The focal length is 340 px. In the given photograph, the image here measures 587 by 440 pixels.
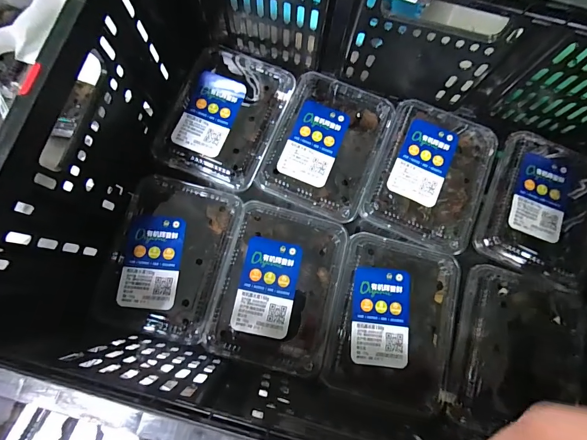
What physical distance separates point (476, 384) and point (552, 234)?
0.624 ft

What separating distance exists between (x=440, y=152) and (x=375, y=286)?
18.1 centimetres

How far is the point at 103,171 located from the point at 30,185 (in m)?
0.089

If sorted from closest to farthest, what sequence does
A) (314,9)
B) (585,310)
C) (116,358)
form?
(116,358) < (314,9) < (585,310)

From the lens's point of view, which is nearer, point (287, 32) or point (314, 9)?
point (314, 9)

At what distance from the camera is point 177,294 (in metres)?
0.371

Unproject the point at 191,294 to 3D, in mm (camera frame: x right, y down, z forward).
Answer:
(-111, 80, 374)

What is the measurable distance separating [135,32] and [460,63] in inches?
13.41

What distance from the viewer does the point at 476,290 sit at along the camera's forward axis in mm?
399

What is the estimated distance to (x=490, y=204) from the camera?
0.423m

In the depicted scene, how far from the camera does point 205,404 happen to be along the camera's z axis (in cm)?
24.2

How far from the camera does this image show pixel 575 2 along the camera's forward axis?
27.8cm

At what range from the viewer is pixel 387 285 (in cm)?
38.1

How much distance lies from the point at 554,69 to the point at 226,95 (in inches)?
13.89

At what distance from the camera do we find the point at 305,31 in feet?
1.251

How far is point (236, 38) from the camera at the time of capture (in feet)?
1.391

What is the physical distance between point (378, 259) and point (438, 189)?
10.9cm

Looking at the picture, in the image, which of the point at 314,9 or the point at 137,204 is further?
the point at 137,204

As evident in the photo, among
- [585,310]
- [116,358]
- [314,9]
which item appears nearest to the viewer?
[116,358]

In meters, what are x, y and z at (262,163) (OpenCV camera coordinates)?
(-0.039, -0.070, 0.421)

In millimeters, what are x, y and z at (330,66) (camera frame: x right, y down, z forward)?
(48, -201, 442)

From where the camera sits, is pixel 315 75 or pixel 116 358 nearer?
pixel 116 358

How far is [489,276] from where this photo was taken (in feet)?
1.266
